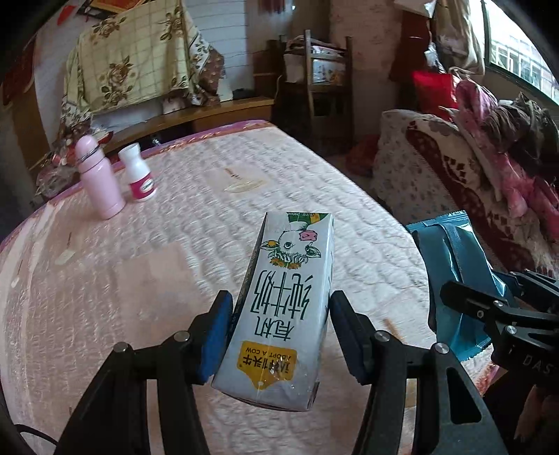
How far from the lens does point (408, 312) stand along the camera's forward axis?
190 mm

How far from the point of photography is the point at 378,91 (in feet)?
3.862

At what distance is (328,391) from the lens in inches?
5.71

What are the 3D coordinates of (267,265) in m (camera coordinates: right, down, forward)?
(-0.006, 0.014, 0.119)

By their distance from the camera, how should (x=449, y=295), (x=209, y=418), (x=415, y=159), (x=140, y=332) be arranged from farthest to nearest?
(x=415, y=159), (x=140, y=332), (x=209, y=418), (x=449, y=295)

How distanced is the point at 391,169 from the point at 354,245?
78.9 centimetres

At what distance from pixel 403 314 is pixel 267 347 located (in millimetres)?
172

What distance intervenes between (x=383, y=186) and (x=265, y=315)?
1033 mm

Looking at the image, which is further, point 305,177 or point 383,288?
point 305,177

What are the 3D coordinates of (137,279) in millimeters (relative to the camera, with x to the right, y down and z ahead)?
(-182, 49, 229)

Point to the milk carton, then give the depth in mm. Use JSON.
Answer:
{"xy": [283, 315], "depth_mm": 98}

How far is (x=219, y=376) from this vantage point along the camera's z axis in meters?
0.079

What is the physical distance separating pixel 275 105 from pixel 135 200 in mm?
1518

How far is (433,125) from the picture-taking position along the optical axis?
55.1 cm

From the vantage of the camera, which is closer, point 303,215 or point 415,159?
point 303,215

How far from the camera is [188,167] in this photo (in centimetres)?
43.3

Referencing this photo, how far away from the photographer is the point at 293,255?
0.397ft

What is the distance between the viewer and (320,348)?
87mm
